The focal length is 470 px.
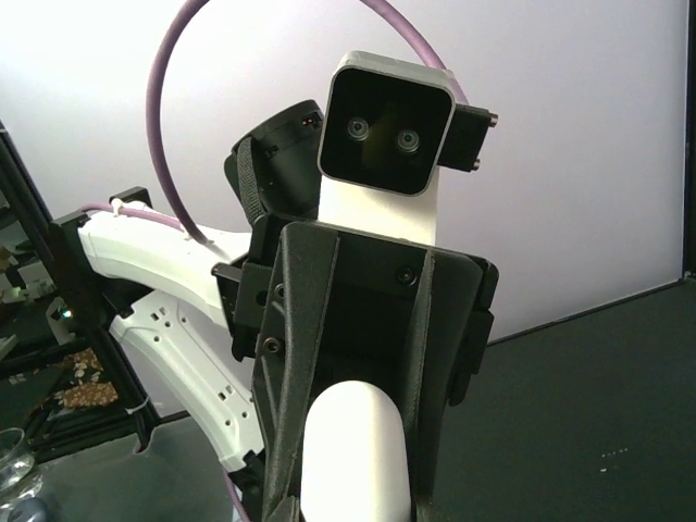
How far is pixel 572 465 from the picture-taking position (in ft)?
1.759

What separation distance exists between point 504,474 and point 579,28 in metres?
0.623

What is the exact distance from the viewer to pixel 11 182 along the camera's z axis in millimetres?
621

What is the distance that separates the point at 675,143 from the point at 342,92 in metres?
0.830

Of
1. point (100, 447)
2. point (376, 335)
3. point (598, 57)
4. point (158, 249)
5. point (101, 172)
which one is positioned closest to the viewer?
point (376, 335)

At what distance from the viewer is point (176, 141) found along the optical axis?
65.2cm

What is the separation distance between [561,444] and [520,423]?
0.057m

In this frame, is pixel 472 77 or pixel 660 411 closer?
pixel 660 411

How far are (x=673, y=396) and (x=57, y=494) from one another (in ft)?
2.911

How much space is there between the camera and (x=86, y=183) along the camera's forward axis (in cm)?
65.4

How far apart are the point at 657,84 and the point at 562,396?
508 mm

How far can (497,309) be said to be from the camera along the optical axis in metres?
0.829

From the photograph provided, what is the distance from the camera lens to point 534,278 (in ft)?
2.687

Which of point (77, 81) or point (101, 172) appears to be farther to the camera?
point (101, 172)

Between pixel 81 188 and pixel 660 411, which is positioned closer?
pixel 660 411

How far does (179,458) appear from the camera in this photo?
2.351ft

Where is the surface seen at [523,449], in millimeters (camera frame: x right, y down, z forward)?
(216, 232, 574)

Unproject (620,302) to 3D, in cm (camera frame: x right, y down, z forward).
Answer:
(46.3, 7.1, 79.4)

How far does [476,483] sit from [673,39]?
0.707m

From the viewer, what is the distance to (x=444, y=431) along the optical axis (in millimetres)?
636

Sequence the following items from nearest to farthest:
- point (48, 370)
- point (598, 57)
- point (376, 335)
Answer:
point (376, 335) < point (598, 57) < point (48, 370)

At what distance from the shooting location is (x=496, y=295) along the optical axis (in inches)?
32.25

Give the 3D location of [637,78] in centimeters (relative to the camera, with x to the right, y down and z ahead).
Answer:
(44.8, -28.1, 72.1)
